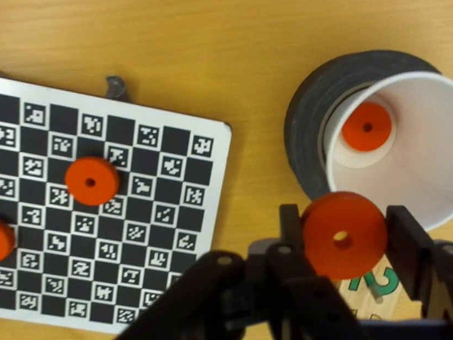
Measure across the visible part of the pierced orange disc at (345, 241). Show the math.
True size: about 3.6 cm
Edge pixels: (340, 191), (349, 278)
Size in the image = sqrt((349 - 340)^2 + (278 - 191)^2) = 87 px
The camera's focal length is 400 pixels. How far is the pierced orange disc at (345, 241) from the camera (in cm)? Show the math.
Depth = focal length * true size / size in the image = 400 * 3.6 / 87 = 16.6 cm
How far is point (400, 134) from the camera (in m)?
0.305
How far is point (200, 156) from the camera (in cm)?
30.0
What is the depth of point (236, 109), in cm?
31.1
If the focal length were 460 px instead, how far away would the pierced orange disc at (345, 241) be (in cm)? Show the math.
Depth = focal length * true size / size in the image = 460 * 3.6 / 87 = 19.0 cm
